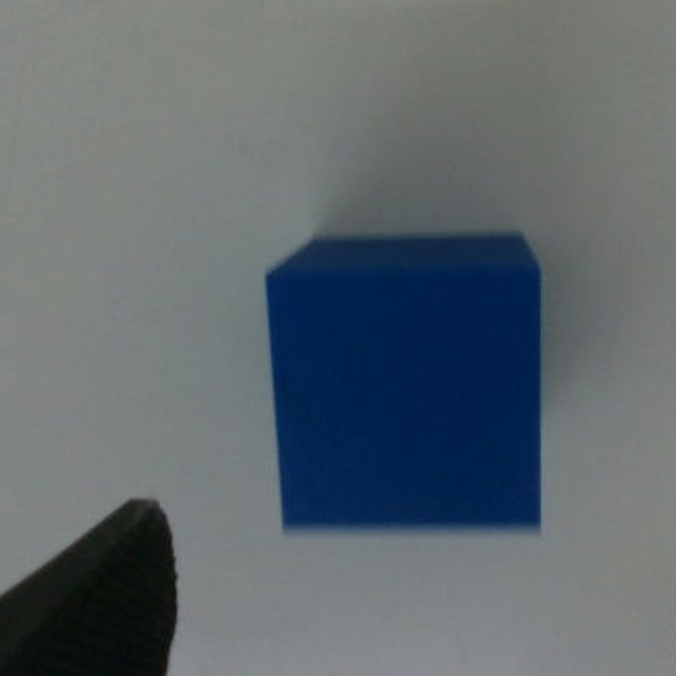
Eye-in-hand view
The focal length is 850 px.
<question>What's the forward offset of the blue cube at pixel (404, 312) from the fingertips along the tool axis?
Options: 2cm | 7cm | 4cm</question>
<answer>4cm</answer>
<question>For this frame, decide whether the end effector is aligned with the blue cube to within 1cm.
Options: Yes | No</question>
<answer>No</answer>
